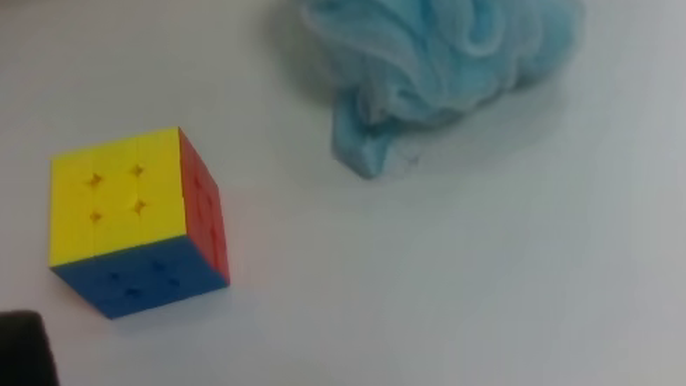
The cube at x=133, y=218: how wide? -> I'd put it at 6.7 centimeters.
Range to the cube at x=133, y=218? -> Somewhere near 28.5 centimeters.
